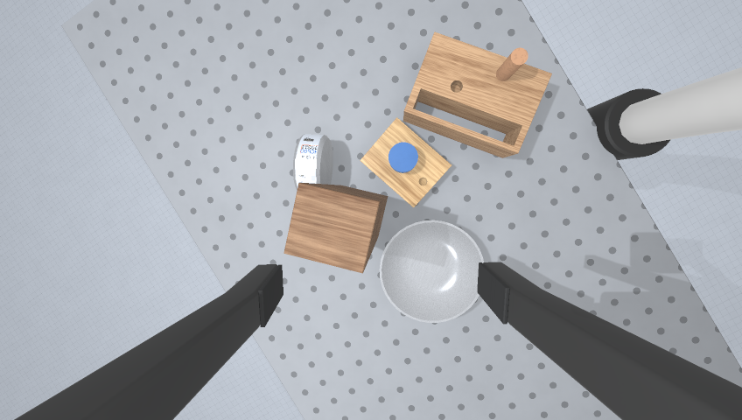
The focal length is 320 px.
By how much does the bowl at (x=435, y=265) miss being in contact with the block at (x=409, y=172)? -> approximately 2.4 centimeters
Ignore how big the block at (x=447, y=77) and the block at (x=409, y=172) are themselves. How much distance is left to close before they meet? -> approximately 0.5 centimeters
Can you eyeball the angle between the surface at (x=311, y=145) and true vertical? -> approximately 56°
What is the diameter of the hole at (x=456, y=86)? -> approximately 1.5 centimeters
